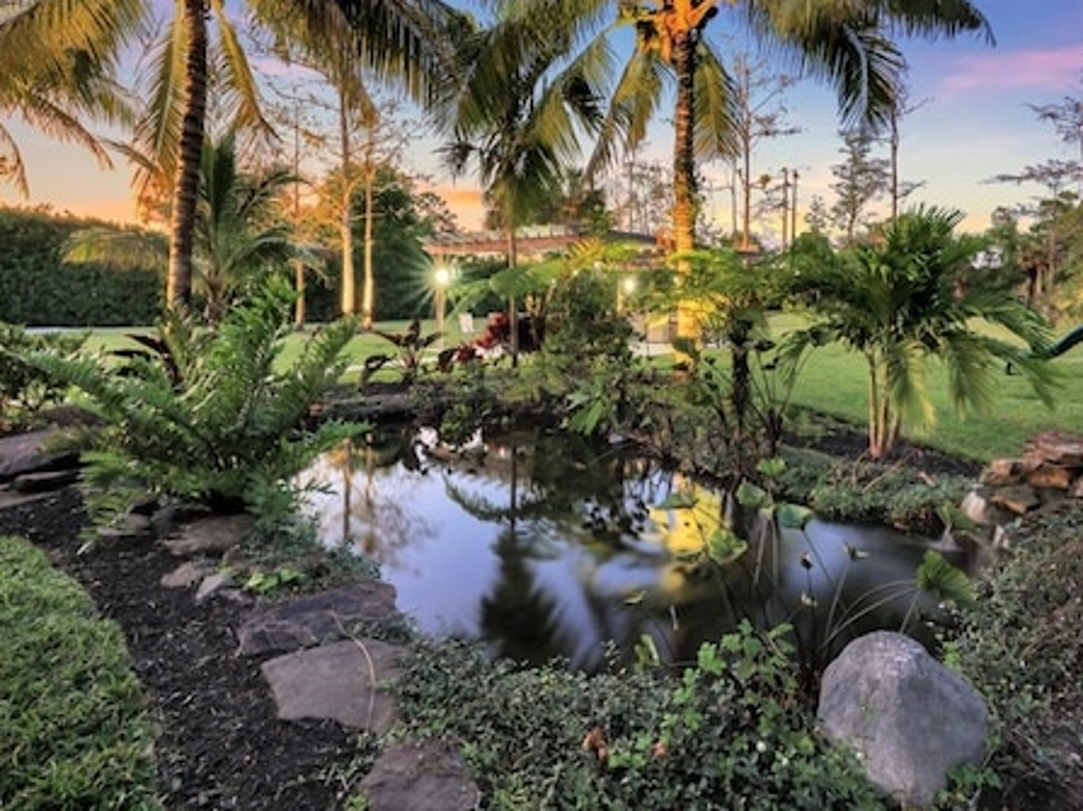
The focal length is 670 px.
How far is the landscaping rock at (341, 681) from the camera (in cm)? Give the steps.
Edges: (261, 668), (394, 687)
Physical size ≈ 37.4 cm
Apparent size = √((394 − 261)² + (687 − 668)²) = 134 px
Distance from the camera = focal length × physical size ÷ apparent size = 670 × 37.4 ÷ 134 = 187.0 cm
